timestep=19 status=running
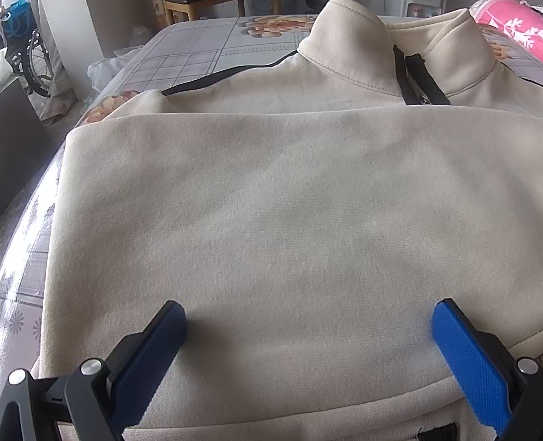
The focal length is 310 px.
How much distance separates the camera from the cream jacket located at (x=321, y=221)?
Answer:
Roughly 13.7 centimeters.
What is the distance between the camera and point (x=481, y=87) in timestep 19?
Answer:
Roughly 19.0 centimeters.
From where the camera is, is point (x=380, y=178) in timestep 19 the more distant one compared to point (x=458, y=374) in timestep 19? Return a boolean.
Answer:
True
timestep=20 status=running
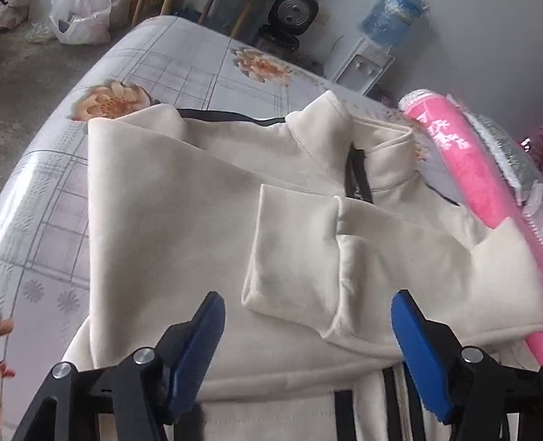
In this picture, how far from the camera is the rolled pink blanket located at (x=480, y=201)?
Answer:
Roughly 47.7 centimeters.
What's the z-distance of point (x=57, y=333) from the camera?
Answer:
Roughly 13.7 centimeters.
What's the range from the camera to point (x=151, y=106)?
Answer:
Roughly 27.2 centimeters.
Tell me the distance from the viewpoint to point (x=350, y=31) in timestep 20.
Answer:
Roughly 153.9 centimeters.
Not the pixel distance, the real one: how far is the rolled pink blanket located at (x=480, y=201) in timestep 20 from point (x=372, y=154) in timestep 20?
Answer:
Roughly 30.3 centimeters.
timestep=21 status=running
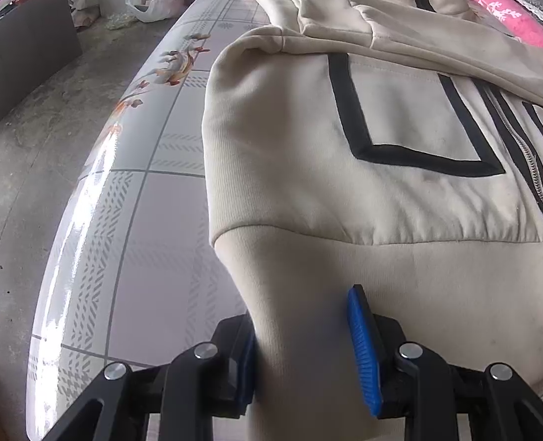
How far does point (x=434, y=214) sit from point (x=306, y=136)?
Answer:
Roughly 8.4 centimeters.
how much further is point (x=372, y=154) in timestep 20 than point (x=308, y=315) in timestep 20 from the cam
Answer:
Roughly 15.0 centimeters.
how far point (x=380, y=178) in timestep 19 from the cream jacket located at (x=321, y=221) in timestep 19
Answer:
Roughly 4.1 centimeters.
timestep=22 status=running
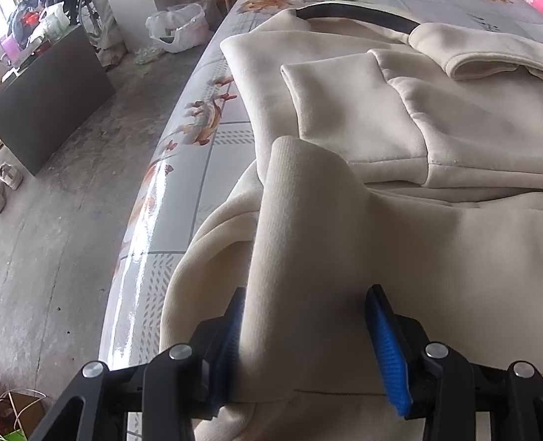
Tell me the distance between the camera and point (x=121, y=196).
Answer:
Roughly 86.3 centimeters.
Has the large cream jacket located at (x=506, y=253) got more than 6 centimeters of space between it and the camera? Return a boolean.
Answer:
True
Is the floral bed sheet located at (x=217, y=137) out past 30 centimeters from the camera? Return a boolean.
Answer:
False
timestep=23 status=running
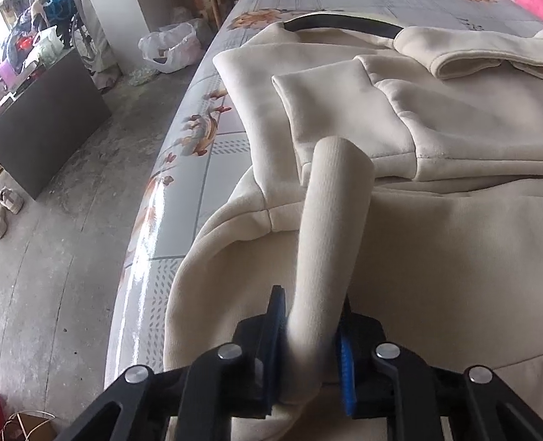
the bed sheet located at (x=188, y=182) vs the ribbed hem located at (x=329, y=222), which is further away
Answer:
The bed sheet.
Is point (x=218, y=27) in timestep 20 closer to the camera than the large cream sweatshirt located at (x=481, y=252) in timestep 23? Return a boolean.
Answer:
False
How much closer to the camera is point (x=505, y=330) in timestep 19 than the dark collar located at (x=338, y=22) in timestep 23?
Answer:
15.4 centimeters.
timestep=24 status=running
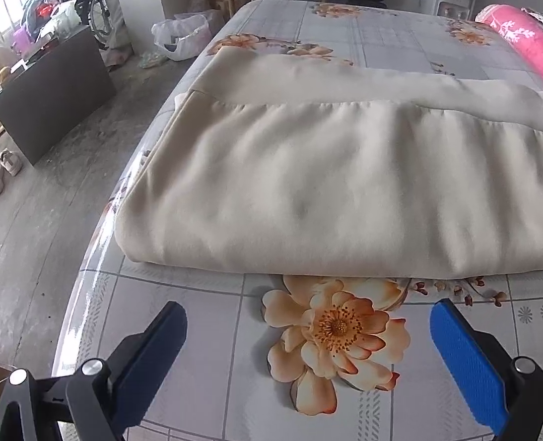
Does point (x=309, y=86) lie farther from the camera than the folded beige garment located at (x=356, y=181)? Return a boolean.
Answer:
True
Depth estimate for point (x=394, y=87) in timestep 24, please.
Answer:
Roughly 26.0 centimeters.
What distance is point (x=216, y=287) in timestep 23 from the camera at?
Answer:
Roughly 13.6 centimeters.
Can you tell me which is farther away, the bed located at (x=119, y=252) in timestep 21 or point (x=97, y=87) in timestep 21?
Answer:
Point (x=97, y=87) in timestep 21.
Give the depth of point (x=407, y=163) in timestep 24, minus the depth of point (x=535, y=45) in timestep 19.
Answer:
-10.2 centimeters.
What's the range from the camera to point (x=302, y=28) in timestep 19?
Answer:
Roughly 32.9 centimeters.
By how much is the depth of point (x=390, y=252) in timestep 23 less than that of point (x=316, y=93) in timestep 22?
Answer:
4.8 centimeters.
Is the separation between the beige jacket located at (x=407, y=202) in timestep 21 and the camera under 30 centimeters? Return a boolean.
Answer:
True
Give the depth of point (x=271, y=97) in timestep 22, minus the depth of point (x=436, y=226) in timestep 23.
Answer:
5.6 centimeters.
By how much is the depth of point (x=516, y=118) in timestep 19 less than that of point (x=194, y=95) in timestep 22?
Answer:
8.7 centimeters.
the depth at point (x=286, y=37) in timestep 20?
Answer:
Roughly 144.4 centimeters.
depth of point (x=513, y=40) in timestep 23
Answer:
Roughly 19.9 centimeters.
